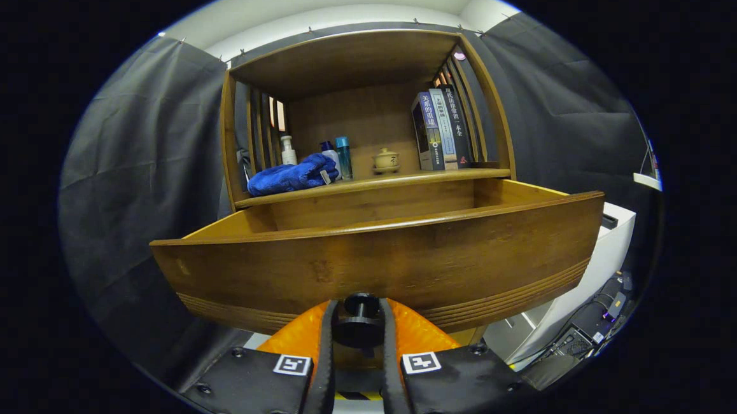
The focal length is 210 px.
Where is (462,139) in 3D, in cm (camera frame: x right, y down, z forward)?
(24.7, -20.6, 48.3)

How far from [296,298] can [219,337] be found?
105.4 centimetres

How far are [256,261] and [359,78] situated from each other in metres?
0.69

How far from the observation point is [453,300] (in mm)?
146

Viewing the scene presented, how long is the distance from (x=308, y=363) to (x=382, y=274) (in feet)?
0.31

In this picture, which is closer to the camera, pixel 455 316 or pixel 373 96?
pixel 455 316

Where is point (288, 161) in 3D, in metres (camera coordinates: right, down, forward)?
(-0.248, -0.168, 0.607)

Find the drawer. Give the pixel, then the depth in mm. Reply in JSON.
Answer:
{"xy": [379, 261], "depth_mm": 142}

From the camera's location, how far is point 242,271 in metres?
0.15

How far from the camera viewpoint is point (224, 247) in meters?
0.15

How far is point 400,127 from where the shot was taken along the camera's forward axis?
2.203 ft

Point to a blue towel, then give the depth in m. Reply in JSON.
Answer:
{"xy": [293, 176], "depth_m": 0.393}

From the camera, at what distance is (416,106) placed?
0.54 m

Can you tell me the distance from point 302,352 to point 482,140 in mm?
528

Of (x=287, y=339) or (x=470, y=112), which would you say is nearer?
(x=287, y=339)

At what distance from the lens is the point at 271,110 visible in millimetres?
555

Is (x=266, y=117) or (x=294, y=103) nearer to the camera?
(x=266, y=117)

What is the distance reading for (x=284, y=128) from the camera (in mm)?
650

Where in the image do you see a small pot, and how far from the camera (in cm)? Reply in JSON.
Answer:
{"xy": [386, 160], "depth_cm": 60.5}

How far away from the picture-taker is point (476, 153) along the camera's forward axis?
0.46 m
